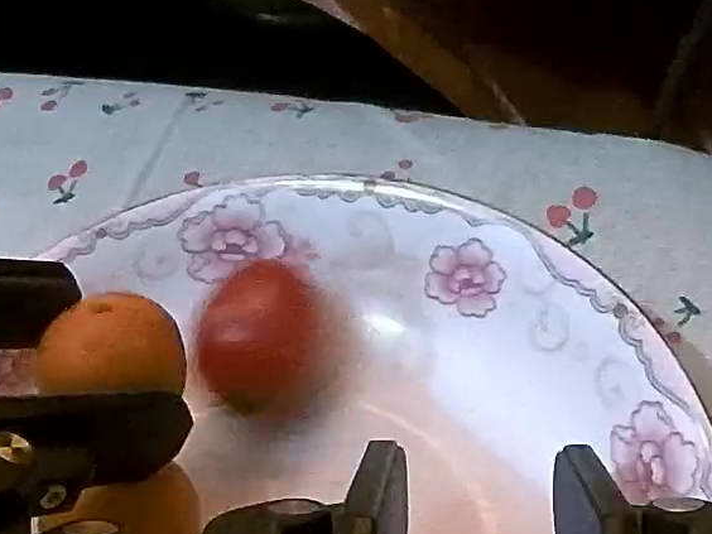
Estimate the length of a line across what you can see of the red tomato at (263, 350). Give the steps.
Actual size ≈ 3.4 cm
Opposite edges: (261, 415), (266, 260)
Size in pixels = √((266 − 261)² + (415 − 260)²) = 155 px
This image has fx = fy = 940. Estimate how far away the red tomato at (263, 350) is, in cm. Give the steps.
Depth = focal length × actual size ÷ size in pixels = 940 × 3.4 ÷ 155 = 20.6 cm
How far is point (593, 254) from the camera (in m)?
0.232
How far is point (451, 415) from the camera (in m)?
0.200
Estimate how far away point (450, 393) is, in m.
0.203
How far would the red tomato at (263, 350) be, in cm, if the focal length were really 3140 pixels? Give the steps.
Depth = focal length × actual size ÷ size in pixels = 3140 × 3.4 ÷ 155 = 68.9 cm
